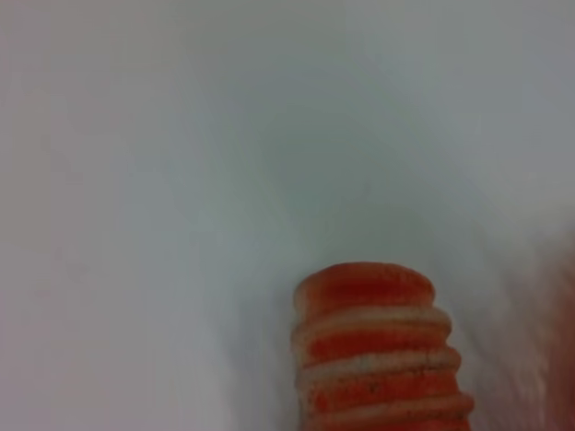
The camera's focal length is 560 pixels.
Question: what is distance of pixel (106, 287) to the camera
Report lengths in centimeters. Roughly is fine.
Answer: Estimated at 21 cm.

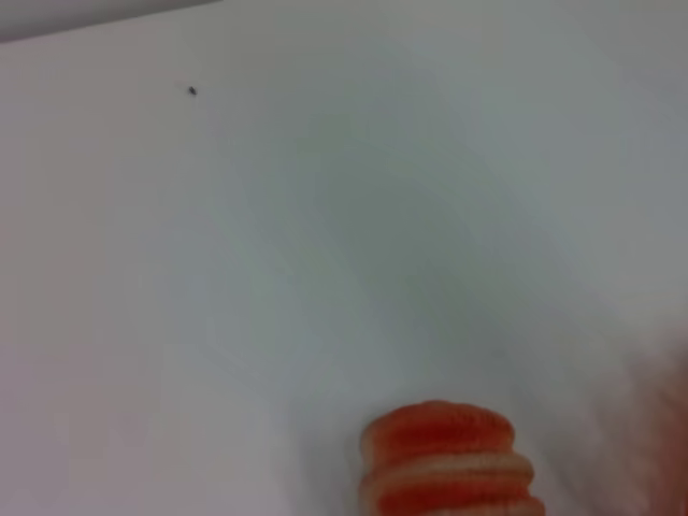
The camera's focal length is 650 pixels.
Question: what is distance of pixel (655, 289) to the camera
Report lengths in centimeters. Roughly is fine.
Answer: Estimated at 31 cm.

